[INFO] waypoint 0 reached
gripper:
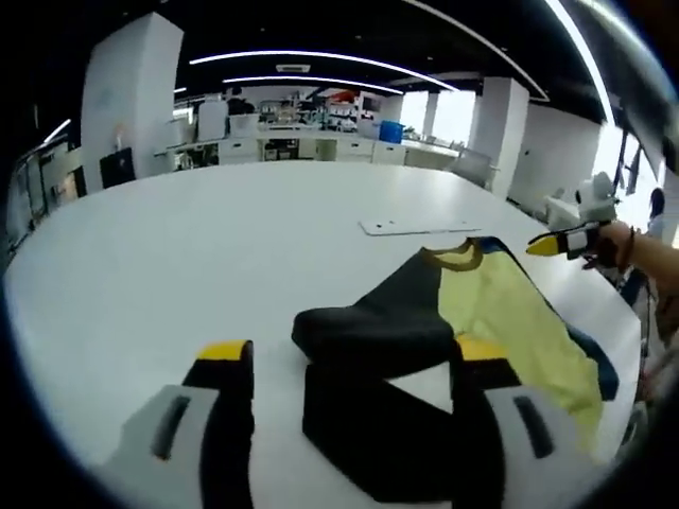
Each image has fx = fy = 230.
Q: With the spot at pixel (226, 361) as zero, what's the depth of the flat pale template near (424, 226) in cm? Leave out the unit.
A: 36.2
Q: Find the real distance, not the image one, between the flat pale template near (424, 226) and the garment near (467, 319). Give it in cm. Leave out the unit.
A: 25.0
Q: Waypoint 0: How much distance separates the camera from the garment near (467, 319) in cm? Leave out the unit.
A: 23.0
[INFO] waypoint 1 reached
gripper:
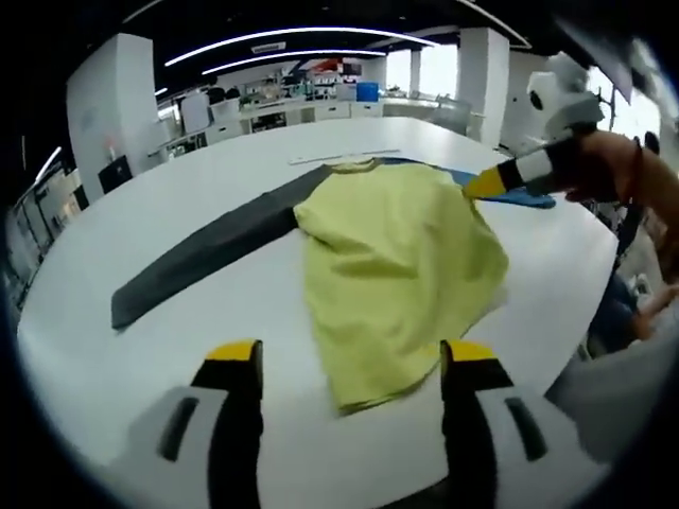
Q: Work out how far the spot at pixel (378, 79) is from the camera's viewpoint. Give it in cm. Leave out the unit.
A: 524.1
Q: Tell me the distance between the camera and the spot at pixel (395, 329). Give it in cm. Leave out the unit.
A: 17.8
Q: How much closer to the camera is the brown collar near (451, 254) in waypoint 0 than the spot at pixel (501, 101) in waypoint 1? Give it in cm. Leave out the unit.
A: 252.0
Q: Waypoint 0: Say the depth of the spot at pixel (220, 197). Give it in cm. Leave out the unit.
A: 47.1
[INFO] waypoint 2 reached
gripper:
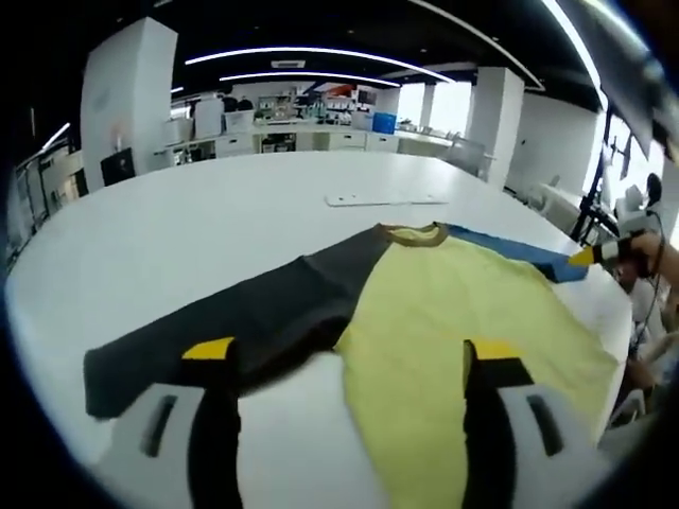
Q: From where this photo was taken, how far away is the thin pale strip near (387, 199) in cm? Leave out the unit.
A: 49.0
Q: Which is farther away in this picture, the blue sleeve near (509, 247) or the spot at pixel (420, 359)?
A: blue sleeve near (509, 247)
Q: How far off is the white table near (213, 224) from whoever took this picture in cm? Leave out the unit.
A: 34.4
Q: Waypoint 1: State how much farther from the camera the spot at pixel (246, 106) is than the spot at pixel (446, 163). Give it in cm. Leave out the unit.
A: 340.8
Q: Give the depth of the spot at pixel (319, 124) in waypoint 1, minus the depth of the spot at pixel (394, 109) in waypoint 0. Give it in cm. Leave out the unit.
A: -510.6
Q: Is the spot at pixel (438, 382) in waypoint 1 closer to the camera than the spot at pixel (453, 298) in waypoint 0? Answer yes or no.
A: Yes
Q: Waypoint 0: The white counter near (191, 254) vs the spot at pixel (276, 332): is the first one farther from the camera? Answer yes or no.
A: Yes
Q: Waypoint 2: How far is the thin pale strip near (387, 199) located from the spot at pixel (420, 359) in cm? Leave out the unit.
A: 38.1
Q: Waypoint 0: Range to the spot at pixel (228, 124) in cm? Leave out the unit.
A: 168.9
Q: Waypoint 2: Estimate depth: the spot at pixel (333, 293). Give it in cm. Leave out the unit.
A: 23.3
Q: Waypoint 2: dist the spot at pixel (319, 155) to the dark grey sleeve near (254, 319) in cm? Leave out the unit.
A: 79.3
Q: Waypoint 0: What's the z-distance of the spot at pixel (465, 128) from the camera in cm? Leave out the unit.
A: 431.2
